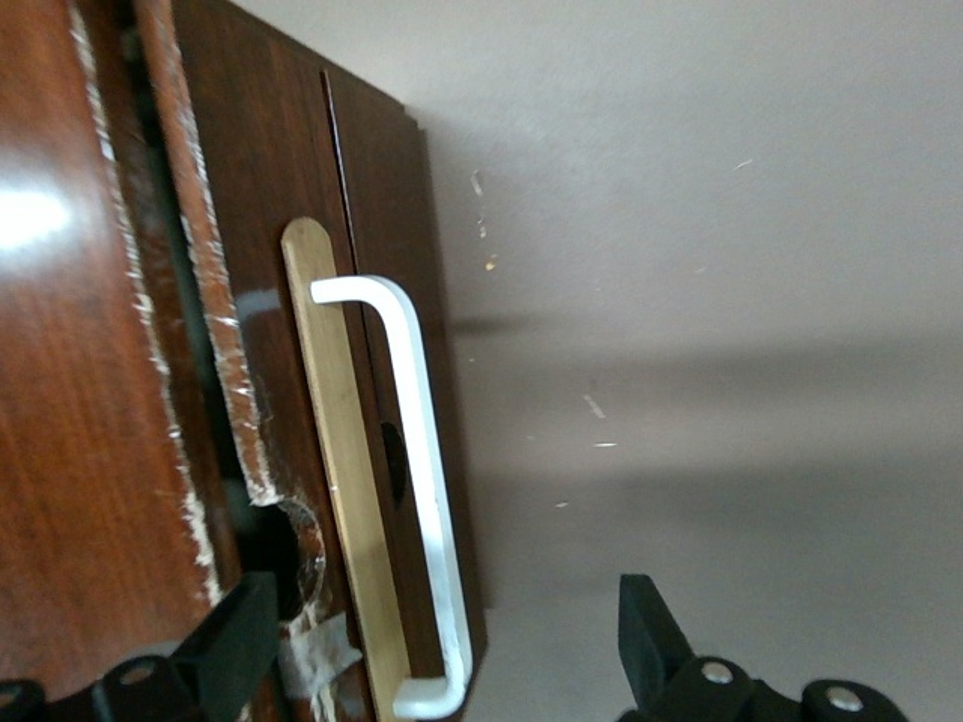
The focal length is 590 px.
Measured at the fingertips, my distance to the handle at x=429, y=498 is 0.040 m.
